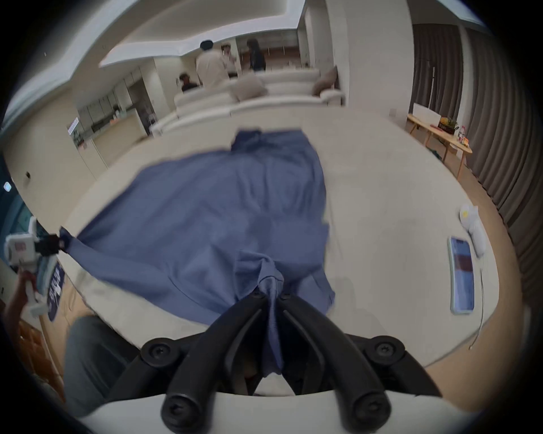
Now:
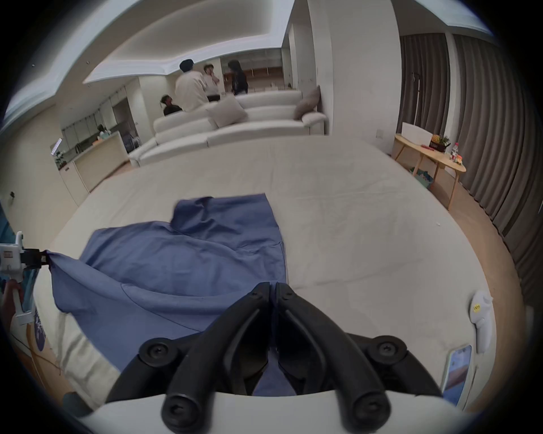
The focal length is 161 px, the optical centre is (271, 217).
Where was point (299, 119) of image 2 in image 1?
[318, 95]
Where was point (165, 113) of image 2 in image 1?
[184, 89]
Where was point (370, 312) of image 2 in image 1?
[378, 188]
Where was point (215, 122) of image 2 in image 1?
[237, 96]
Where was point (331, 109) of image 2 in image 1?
[347, 87]
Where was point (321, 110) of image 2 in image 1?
[339, 87]
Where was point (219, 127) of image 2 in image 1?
[240, 100]
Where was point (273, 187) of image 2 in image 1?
[304, 130]
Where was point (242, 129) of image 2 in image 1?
[264, 103]
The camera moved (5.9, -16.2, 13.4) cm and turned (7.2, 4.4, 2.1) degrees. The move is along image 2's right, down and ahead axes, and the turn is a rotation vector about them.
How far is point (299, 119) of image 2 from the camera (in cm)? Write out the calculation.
Same point in image 1: (318, 95)
Lens distortion: too large to triangulate
Depth by eye ≈ 169.1 cm
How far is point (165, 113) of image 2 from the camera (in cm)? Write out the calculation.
Same point in image 1: (184, 89)
Lens distortion: too large to triangulate
Depth by eye ≈ 255.2 cm
